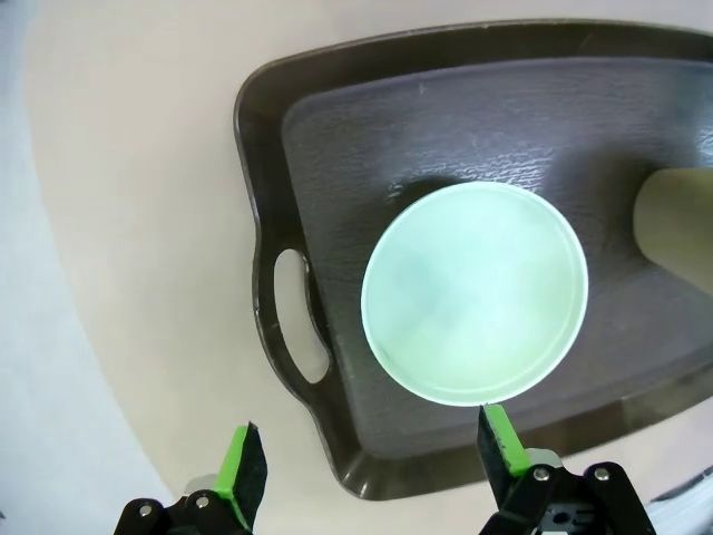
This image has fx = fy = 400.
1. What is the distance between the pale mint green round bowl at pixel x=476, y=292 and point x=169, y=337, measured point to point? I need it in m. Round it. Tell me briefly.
approx 0.19m
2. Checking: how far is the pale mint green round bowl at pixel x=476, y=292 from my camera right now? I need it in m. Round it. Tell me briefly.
Roughly 0.22m from the viewpoint.
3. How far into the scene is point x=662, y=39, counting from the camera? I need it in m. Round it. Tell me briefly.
I'd estimate 0.17m.
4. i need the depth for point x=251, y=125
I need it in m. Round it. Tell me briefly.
Estimated at 0.20m.
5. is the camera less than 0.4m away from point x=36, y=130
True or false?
True
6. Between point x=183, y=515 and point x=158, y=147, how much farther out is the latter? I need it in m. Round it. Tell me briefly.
About 0.13m.
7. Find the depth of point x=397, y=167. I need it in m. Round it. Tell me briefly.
That's 0.22m.
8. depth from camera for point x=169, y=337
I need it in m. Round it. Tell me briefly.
The depth is 0.24m.
